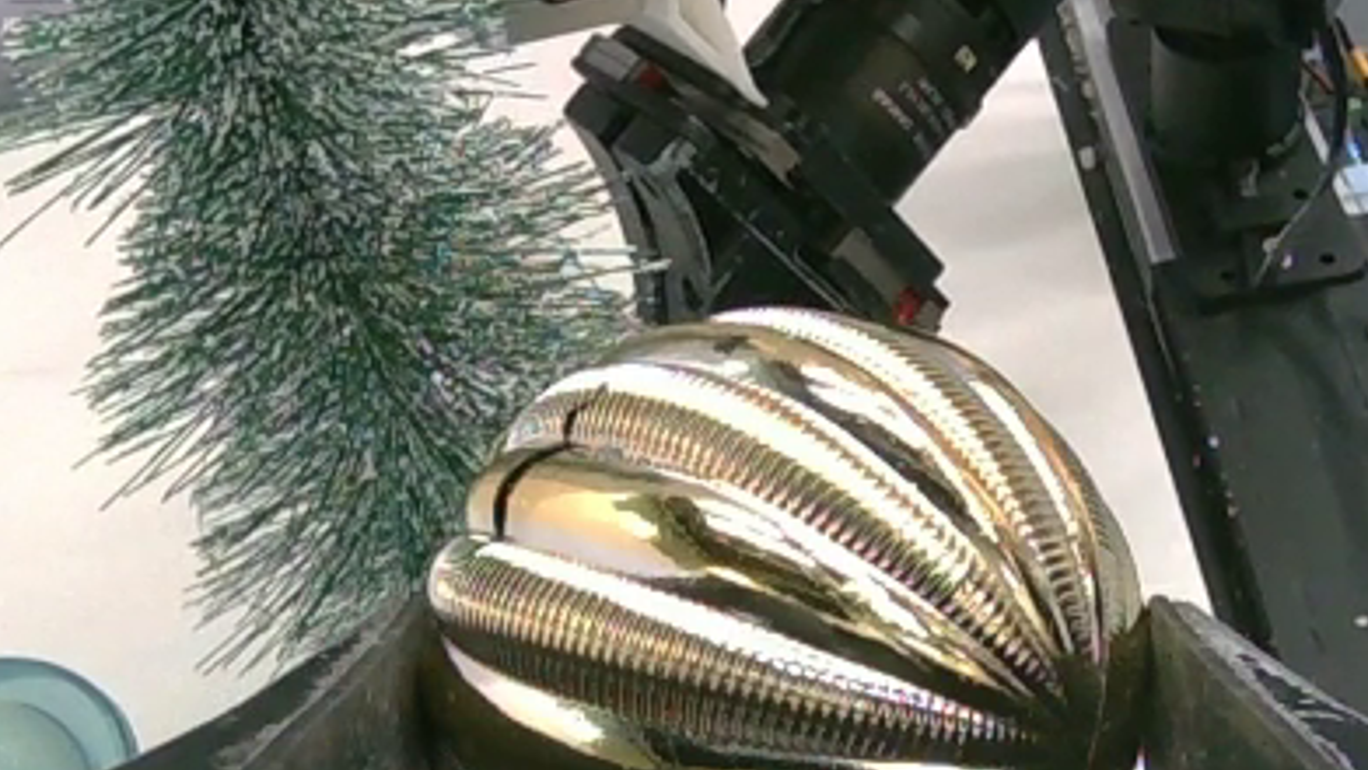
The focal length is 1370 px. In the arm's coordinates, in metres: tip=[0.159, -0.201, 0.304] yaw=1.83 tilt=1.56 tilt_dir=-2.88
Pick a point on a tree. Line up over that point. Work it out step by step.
Tree: at (278, 152)
Spot straight below the gripper: (796, 638)
Error right in the image ≈ -0.090 m
Error up in the image ≈ 0.108 m
Image right, in the arm's axes = (cos(yaw), sin(yaw)) = (cos(1.83), sin(1.83)) = (-0.256, 0.967)
Image up, in the arm's axes = (-sin(yaw), cos(yaw)) = (-0.967, -0.256)
Move = error right · image right + error up · image up = -0.090 · (-0.256, 0.967) + 0.108 · (-0.967, -0.256) = (-0.081, -0.115) m
Target = tip + move = (0.159, -0.201) + (-0.081, -0.115) = (0.078, -0.316) m
Distance to move = √((-0.081)² + (-0.115)²) = 0.141 m
Already lined up (within 0.02 m)? 0.141 ≥ 0.02, so no
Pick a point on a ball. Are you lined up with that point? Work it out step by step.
Ball: at (767, 572)
Spot straight below the gripper: (796, 638)
Error right in the image ≈ 0.004 m
Error up in the image ≈ -0.011 m, ignoring height (the point only appears above the landing spot because of the viewpoint)
Image right, in the arm's axes = (cos(yaw), sin(yaw)) = (cos(1.83), sin(1.83)) = (-0.256, 0.967)
Image up, in the arm's axes = (-sin(yaw), cos(yaw)) = (-0.967, -0.256)
Move = error right · image right + error up · image up = 0.004 · (-0.256, 0.967) + (-0.011) · (-0.967, -0.256) = (0.010, 0.007) m
Target = tip + move = (0.159, -0.201) + (0.010, 0.007) = (0.169, -0.194) m
Distance to move = √(0.010² + 0.007²) = 0.012 m
Lined up (within 0.02 m)? 0.012 < 0.02, so yes
